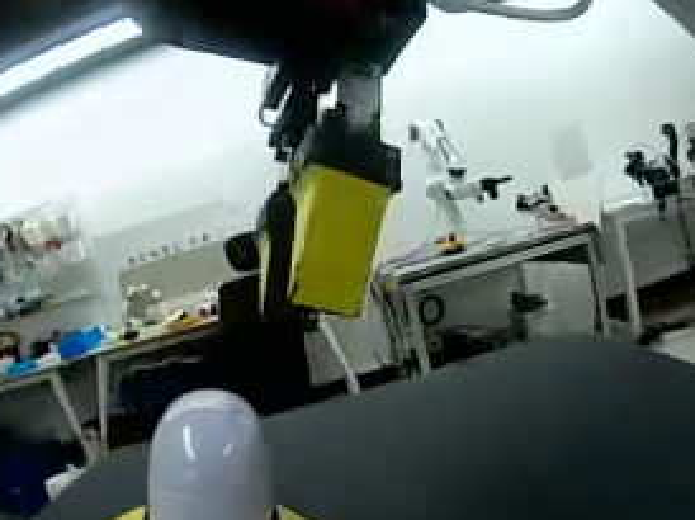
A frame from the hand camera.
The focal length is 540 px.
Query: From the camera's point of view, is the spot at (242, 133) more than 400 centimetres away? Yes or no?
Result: No.
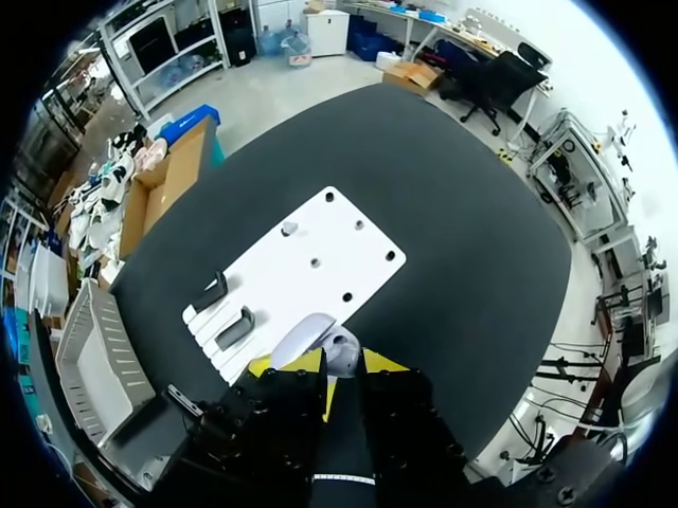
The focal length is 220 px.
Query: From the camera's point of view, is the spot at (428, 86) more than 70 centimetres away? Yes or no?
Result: Yes.
